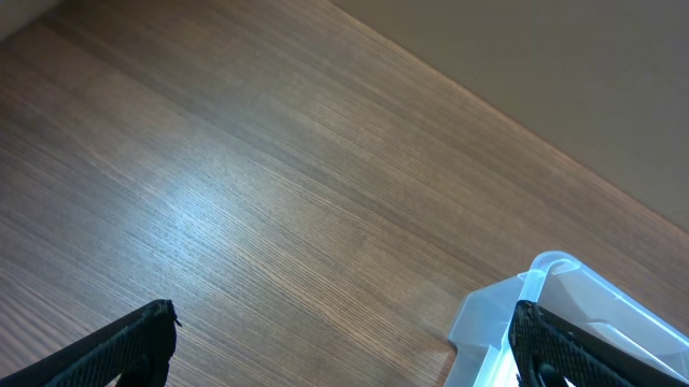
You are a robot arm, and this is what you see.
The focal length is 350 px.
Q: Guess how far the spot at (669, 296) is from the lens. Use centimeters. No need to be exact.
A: around 45 cm
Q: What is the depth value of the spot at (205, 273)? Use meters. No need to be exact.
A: around 0.35 m
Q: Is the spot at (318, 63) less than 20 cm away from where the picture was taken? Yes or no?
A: no
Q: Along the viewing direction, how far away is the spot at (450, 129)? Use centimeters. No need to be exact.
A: around 48 cm
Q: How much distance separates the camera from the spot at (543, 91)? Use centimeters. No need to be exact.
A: around 45 cm
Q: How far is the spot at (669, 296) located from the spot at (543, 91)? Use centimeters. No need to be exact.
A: around 31 cm
